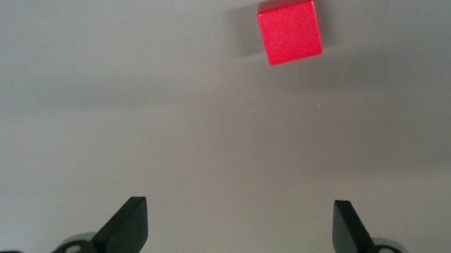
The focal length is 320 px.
Find the gripper-frame vertical offset from the pointing axis to the red block. Give it in inches.
4.8 up
What's the distance to the red block from the camera position, in inches? Just the number.
10.7
Does aligning the hand with the red block involve moving right?
yes
